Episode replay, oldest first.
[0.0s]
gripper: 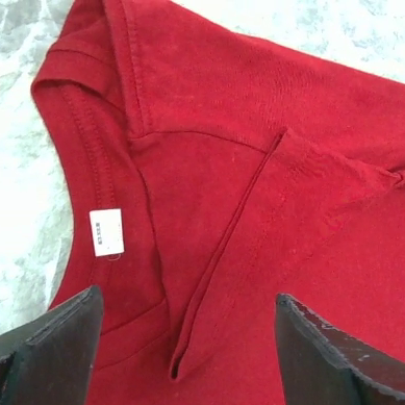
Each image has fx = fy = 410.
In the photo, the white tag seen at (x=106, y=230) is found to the left of the gripper.
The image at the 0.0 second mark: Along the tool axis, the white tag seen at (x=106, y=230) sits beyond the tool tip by 0.077m.
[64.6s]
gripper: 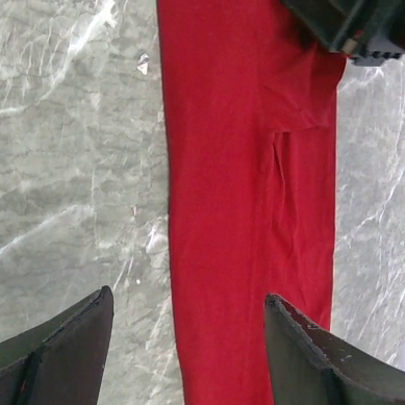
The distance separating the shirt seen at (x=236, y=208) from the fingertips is 0.230m.
